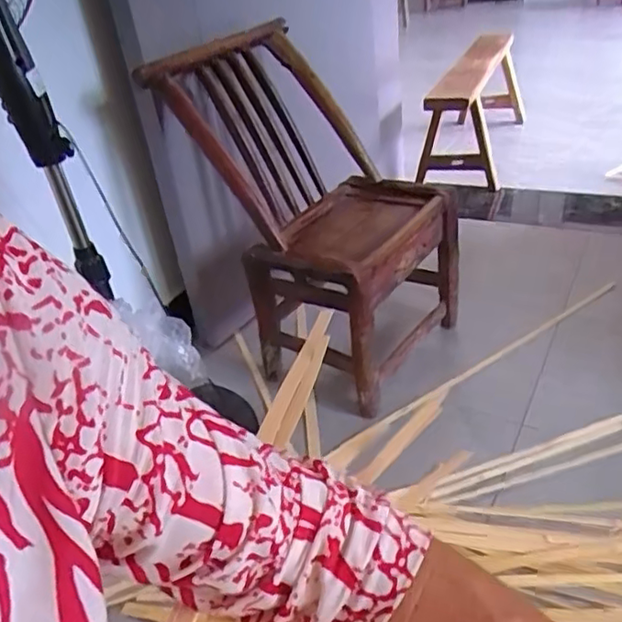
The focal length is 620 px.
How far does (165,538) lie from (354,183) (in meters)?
1.23

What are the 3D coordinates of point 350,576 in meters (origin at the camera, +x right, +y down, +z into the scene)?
(0.020, 0.130, 0.303)

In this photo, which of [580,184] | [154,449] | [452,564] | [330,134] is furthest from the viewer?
[580,184]

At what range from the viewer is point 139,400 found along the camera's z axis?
251mm

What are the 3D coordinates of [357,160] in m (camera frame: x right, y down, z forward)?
(0.106, -0.345, 1.415)

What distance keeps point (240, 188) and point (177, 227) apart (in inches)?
9.43

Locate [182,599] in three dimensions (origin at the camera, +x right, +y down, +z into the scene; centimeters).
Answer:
(-6.8, 15.2, 32.6)

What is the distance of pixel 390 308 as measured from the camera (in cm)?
157.5

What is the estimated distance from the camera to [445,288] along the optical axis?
1.39 metres

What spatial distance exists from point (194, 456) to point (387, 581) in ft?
0.38

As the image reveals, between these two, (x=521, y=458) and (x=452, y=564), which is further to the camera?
(x=521, y=458)

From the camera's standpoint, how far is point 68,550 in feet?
0.76

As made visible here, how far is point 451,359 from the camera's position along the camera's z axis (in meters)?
1.32

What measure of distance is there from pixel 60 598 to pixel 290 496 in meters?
0.11

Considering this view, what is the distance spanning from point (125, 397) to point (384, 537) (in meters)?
0.15

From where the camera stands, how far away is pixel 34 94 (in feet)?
2.77

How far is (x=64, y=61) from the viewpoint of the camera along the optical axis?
119.8 cm

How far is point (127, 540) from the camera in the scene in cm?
25.9

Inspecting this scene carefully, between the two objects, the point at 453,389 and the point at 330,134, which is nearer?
the point at 453,389

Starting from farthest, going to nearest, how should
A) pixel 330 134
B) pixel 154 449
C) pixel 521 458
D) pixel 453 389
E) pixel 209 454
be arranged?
pixel 330 134
pixel 453 389
pixel 521 458
pixel 209 454
pixel 154 449

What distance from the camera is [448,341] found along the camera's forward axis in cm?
138.0

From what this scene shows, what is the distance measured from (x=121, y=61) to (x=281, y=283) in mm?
506

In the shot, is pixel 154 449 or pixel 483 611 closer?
pixel 154 449
